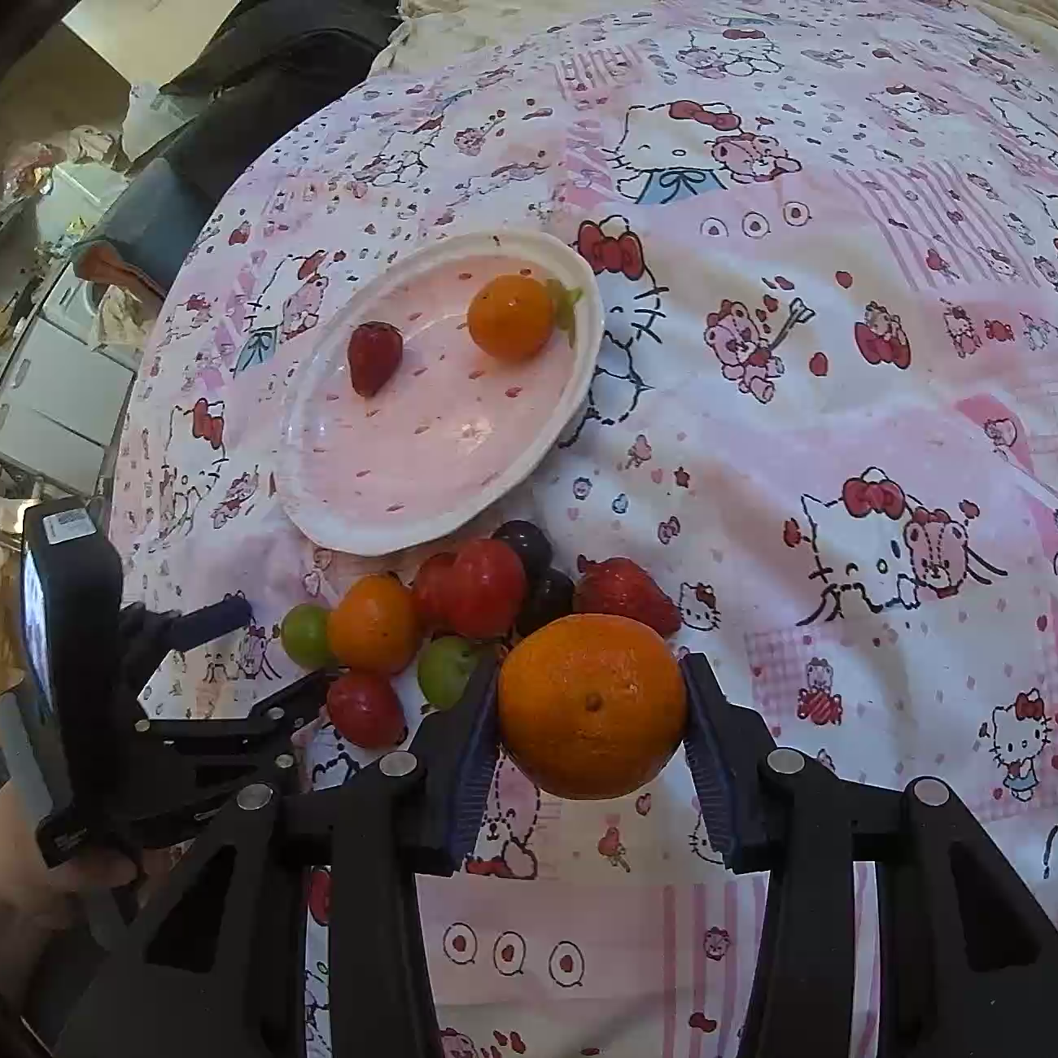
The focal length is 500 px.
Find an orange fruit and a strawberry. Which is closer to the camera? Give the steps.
Orange fruit: at (592, 692), depth ≈ 9.4 cm
Strawberry: at (614, 585), depth ≈ 16.8 cm
Depths: 9.4 < 16.8
Closer: orange fruit
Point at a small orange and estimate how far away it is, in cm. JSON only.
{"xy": [510, 313], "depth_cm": 21.6}
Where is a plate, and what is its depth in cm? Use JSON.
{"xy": [388, 472], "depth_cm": 24.6}
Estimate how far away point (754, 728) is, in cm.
8.6
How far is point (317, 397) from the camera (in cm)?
26.5
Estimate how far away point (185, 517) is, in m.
0.29
